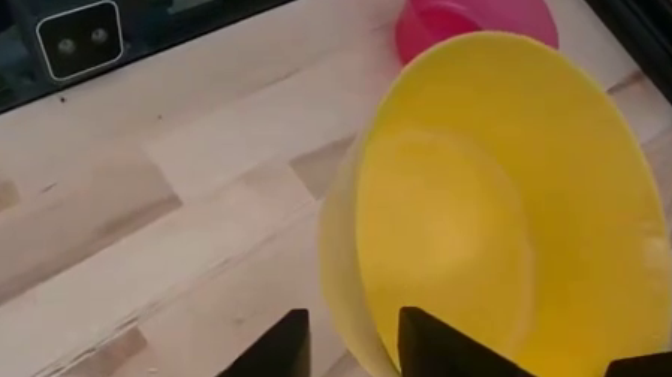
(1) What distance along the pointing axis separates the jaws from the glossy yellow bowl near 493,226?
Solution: 83 mm
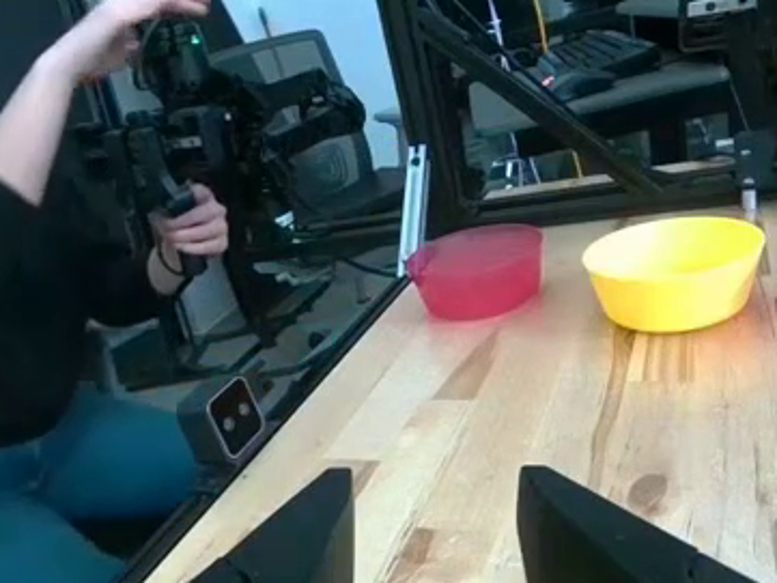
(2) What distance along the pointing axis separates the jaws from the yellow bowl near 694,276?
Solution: 343 mm
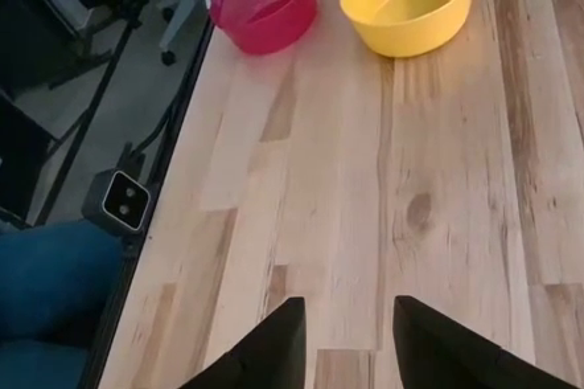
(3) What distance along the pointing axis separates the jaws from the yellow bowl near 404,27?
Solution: 309 mm
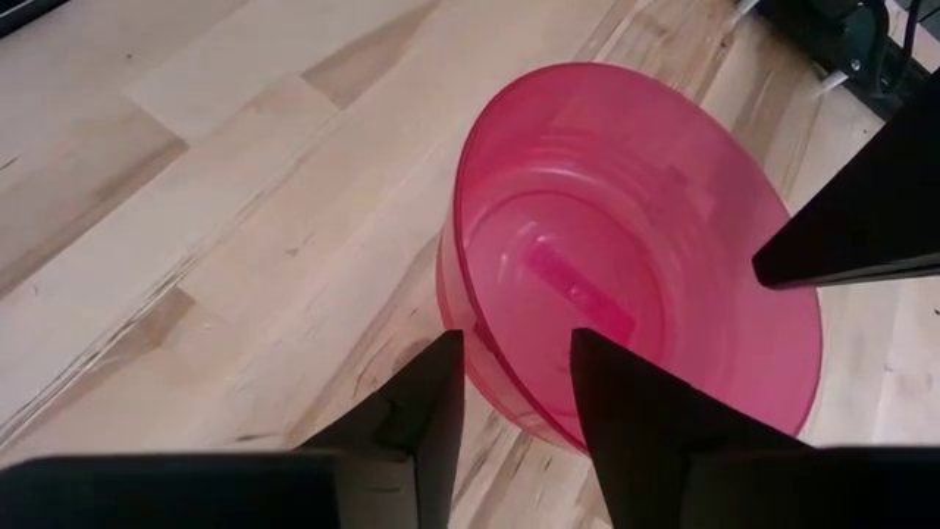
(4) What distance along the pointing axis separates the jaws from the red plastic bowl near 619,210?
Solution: 64 mm
